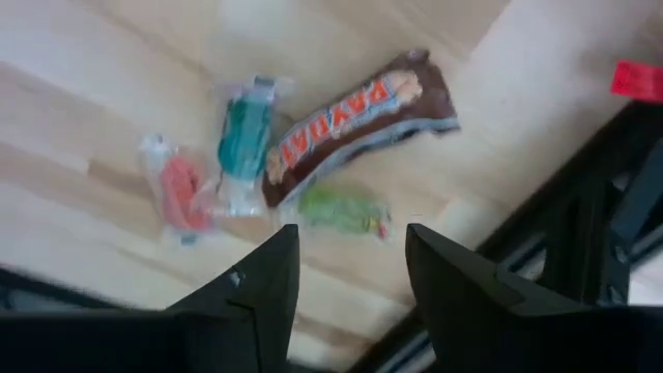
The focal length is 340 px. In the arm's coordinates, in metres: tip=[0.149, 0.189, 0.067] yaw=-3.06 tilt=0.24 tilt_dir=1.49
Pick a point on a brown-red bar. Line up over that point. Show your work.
Brown-red bar: pixel (356, 123)
Going straight down, the gripper lands at: (358, 141)
Error right in the image ≈ -0.002 m
Error up in the image ≈ 0.021 m
Image right, in the arm's axes = (cos(yaw), sin(yaw)) = (cos(-3.06), sin(-3.06)) = (-0.997, -0.082)
Image up, in the arm's axes = (-sin(yaw), cos(yaw)) = (0.082, -0.997)
Move = error right × image right + error up × image up = -0.002 × (-0.997, -0.082) + 0.021 × (0.082, -0.997) = (0.004, -0.021) m
Goal = tip + move = (0.149, 0.189) + (0.004, -0.021) = (0.153, 0.168) m
Length of the move = √(0.004² + (-0.021)²) = 0.021 m
Lined up already (within 0.02 m)? 0.021 ≥ 0.02, so no
